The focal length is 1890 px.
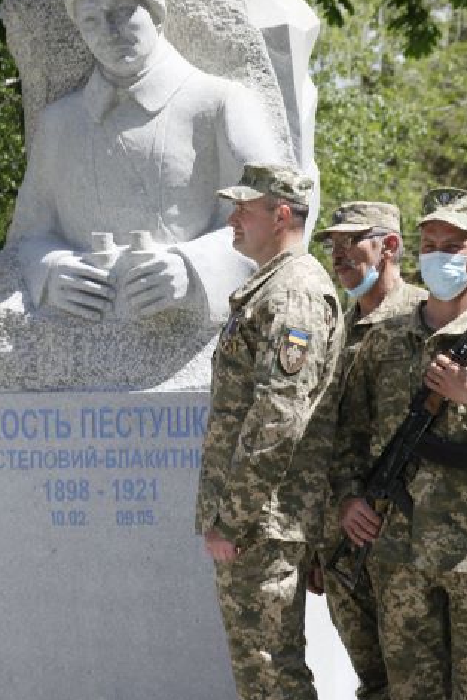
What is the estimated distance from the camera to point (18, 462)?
6.44m

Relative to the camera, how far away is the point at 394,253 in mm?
6333

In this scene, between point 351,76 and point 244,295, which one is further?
point 351,76

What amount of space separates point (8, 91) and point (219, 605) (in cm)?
1779

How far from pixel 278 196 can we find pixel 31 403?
1.28 m

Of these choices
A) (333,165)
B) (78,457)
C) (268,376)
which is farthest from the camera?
(333,165)

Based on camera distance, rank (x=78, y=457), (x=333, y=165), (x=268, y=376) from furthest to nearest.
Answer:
(x=333, y=165) → (x=78, y=457) → (x=268, y=376)

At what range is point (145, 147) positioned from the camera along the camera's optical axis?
659 centimetres

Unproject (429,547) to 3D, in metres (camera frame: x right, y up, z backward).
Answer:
(0.56, -0.56, -5.45)

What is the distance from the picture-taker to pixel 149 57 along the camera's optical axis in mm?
6625

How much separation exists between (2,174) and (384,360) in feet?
58.7

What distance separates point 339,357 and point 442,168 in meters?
31.0

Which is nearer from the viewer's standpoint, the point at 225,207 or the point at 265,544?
the point at 265,544

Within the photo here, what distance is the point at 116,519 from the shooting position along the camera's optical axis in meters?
6.38

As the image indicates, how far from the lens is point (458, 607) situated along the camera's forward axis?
17.9 feet

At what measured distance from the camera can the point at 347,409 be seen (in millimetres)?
5727

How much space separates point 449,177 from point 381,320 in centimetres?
3094

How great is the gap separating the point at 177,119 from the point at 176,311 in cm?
71

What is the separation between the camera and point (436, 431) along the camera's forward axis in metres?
5.51

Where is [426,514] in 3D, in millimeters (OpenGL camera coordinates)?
(552, -473, -5474)

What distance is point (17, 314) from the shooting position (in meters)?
6.50

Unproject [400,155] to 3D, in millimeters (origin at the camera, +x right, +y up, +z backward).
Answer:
(2609, 3039, -29548)

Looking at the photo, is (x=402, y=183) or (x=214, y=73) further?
(x=402, y=183)
